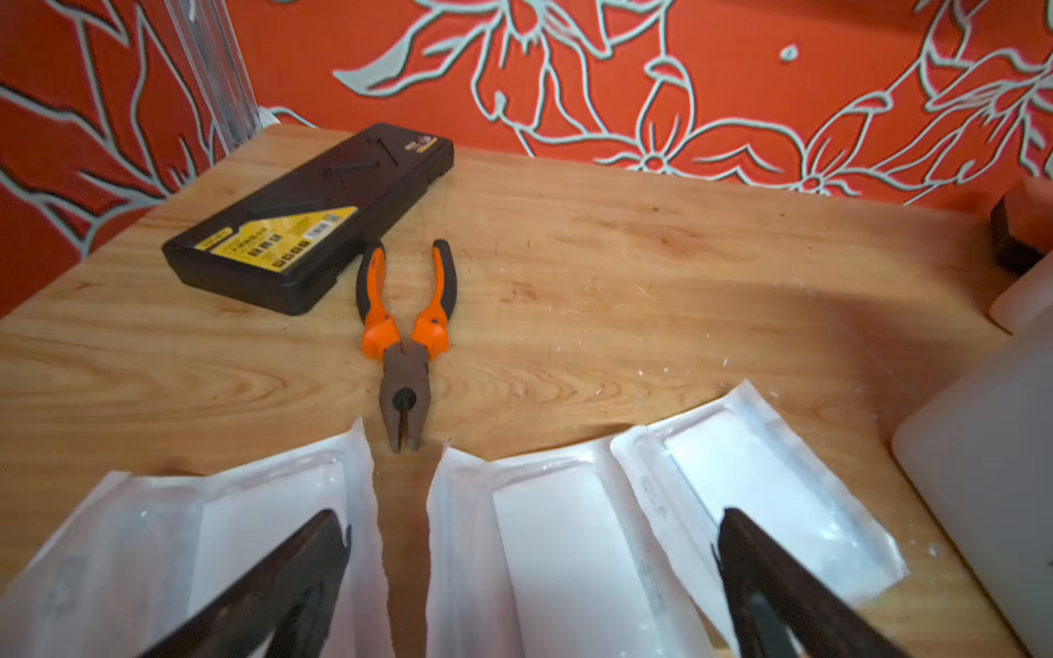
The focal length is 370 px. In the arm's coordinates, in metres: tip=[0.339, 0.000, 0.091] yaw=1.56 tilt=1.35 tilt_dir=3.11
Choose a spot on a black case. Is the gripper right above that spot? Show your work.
Black case: at (309, 219)
Going straight down, the gripper lands at: (513, 604)
Gap right in the picture ≈ -0.153 m
Gap up in the picture ≈ 0.198 m
Picture right, in the arm's axes = (cos(yaw), sin(yaw)) = (cos(1.56), sin(1.56)) = (0.011, 1.000)
Picture up, in the arm's axes = (-sin(yaw), cos(yaw)) = (-1.000, 0.011)
Move = gap right * picture right + gap up * picture up = -0.153 * (0.011, 1.000) + 0.198 * (-1.000, 0.011) = (-0.200, -0.151) m
Target = tip + move = (0.339, 0.000) + (-0.200, -0.151) = (0.139, -0.151) m
Length of the move = sqrt((-0.200)^2 + (-0.151)^2) = 0.251 m
Lined up (within 0.02 m)? 0.251 >= 0.02, so no
